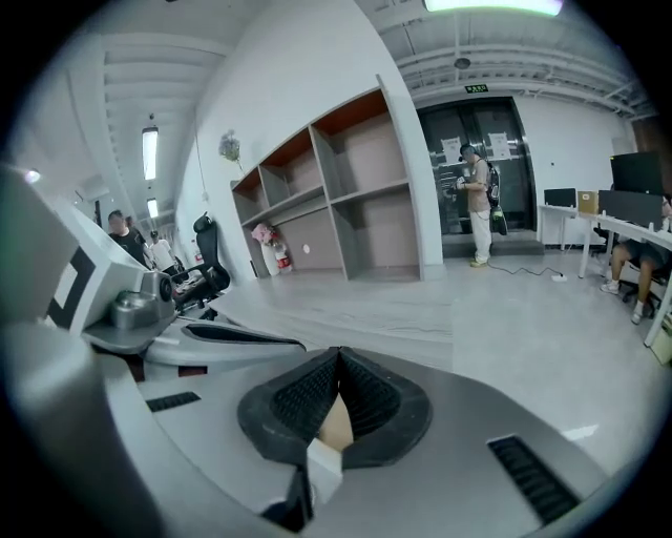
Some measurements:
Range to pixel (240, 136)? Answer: 76.5 cm or so.
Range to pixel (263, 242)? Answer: 83.6 cm or so.
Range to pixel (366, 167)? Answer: 49.3 cm or so.
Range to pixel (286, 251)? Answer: 87.9 cm or so.
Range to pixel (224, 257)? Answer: 155.3 cm or so.
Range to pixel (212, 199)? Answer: 127.8 cm or so.
